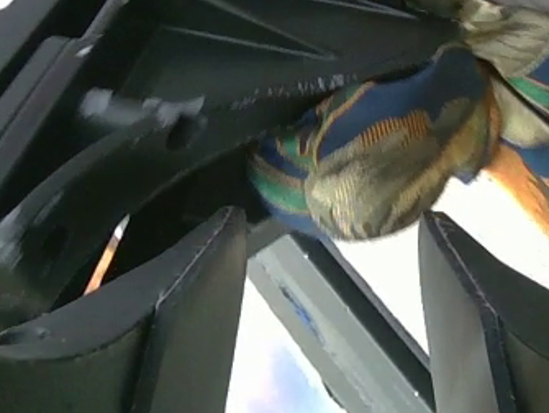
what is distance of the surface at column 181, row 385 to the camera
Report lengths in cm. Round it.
10 cm
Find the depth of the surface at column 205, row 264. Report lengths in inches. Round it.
4 in
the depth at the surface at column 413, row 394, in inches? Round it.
12 in
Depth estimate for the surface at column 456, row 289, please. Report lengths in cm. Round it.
10 cm
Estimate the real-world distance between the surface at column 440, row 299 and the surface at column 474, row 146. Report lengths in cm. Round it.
5 cm
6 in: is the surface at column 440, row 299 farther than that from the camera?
no
